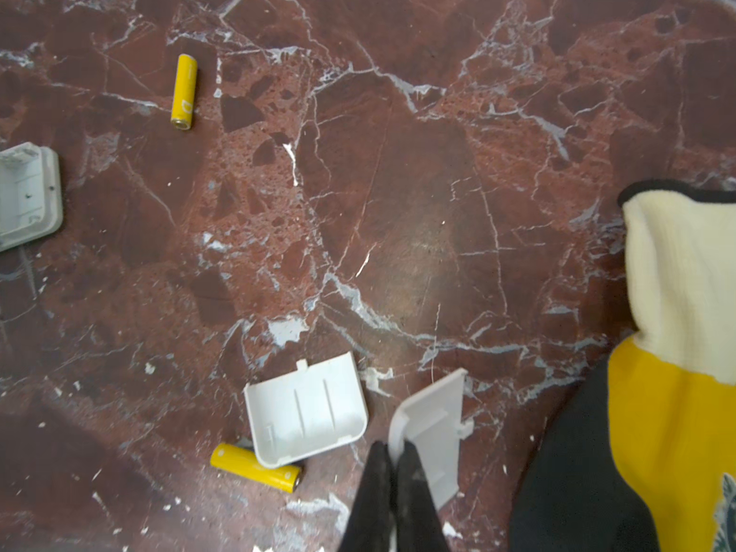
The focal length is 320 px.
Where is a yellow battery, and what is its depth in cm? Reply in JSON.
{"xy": [231, 457], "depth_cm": 15.3}
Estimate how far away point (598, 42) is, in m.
0.188
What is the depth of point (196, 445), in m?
0.164
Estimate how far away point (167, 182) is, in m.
0.196
